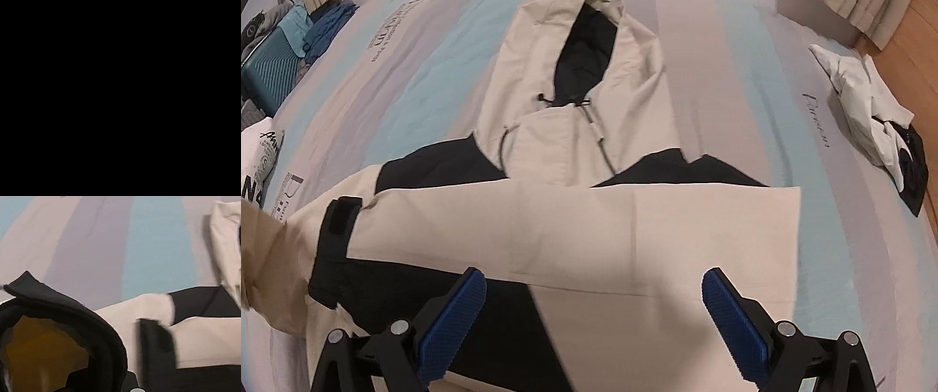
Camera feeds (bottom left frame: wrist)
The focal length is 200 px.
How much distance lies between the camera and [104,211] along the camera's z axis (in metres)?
0.47

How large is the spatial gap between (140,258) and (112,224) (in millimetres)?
118

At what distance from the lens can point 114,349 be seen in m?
0.07

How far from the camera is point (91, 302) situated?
0.33 m

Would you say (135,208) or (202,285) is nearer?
(202,285)

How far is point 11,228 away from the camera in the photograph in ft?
1.37

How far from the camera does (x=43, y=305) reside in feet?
0.21

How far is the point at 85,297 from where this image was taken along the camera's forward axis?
339 mm

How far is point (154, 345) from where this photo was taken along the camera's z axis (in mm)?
256

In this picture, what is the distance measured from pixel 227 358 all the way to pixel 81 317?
0.29 metres

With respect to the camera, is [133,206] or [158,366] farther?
[133,206]

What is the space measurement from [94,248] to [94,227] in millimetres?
69

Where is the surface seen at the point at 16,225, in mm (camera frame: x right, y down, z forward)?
(-254, -177, 425)

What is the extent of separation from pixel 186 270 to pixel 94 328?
14.31 inches

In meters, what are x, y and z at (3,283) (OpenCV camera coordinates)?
(-0.225, -0.025, 0.337)

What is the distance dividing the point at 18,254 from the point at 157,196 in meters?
0.41

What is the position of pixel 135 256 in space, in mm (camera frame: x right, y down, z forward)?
(32, -77, 403)

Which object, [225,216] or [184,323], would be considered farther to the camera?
[225,216]

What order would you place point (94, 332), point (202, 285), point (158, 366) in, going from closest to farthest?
point (94, 332) → point (158, 366) → point (202, 285)

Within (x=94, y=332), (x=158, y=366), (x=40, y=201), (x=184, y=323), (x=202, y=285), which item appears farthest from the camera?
(x=40, y=201)

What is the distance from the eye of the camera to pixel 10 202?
0.47 m

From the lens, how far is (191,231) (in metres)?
0.47

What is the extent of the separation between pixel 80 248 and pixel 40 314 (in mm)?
354
